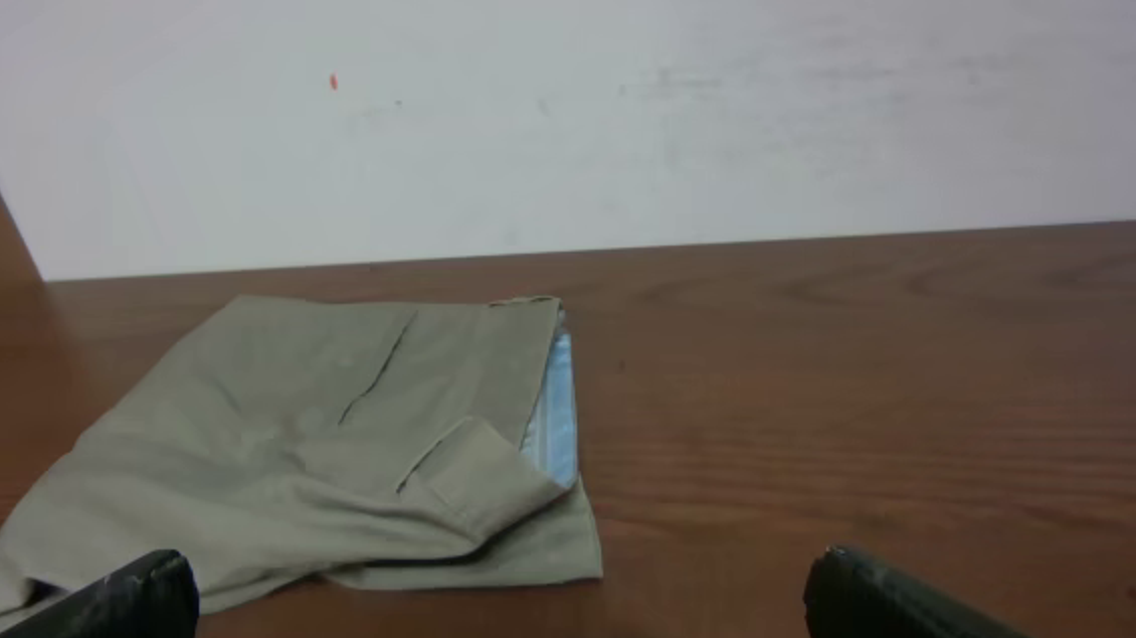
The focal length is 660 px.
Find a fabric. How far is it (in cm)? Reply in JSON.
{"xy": [304, 453], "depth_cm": 35.0}
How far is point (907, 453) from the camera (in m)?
0.346
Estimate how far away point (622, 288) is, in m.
0.537
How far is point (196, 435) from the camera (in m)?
0.371
